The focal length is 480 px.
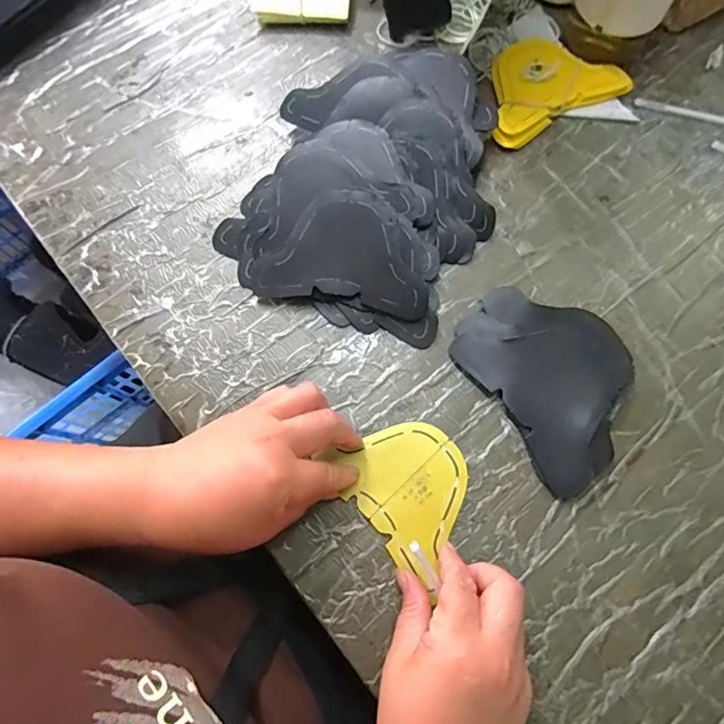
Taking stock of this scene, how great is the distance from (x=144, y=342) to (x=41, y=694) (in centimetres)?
23.4

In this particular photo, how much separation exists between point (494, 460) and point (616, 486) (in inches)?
3.43

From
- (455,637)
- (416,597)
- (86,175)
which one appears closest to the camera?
(455,637)

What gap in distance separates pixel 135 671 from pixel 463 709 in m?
0.159

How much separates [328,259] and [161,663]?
0.273 m

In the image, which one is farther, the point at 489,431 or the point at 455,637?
the point at 489,431

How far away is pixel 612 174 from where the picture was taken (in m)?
0.419

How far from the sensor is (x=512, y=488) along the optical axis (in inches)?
13.33

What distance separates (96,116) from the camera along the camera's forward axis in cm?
43.6

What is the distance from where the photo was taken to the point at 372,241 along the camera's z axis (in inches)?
14.31

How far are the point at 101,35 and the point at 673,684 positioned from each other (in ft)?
2.320

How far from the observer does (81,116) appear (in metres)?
0.436

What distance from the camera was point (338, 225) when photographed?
0.367 metres

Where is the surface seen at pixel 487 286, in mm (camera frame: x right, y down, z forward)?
(102, -62, 389)

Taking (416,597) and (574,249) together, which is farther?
(574,249)

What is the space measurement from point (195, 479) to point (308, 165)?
9.94 inches

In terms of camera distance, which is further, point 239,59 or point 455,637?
point 239,59

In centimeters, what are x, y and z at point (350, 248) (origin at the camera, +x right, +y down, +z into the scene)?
(-0.9, -8.7, 36.6)

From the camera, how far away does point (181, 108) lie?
44.1 cm

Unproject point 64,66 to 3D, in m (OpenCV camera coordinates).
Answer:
(-0.282, -0.280, 0.453)

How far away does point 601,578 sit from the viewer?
32.0 cm

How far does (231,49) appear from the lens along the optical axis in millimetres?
463

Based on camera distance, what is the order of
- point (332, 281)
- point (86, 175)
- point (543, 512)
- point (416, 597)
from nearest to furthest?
1. point (416, 597)
2. point (543, 512)
3. point (332, 281)
4. point (86, 175)
